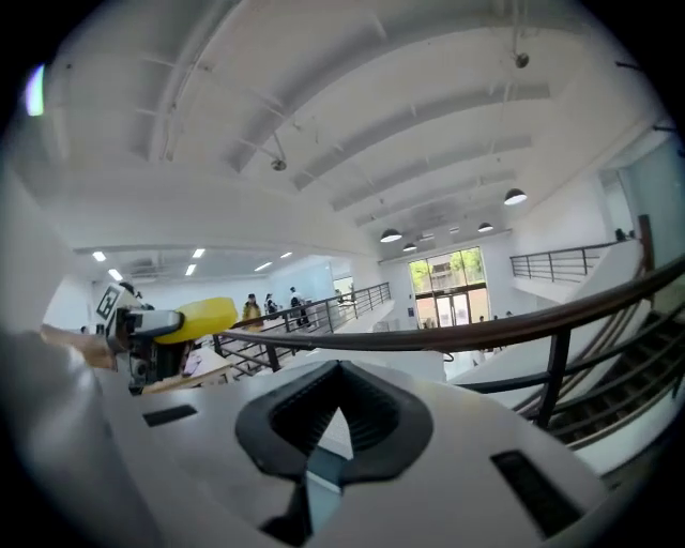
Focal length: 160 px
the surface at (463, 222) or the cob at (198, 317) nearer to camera the cob at (198, 317)
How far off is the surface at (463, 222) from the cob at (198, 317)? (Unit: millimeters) 7239 millimeters
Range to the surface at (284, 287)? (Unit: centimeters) 556.6 centimeters
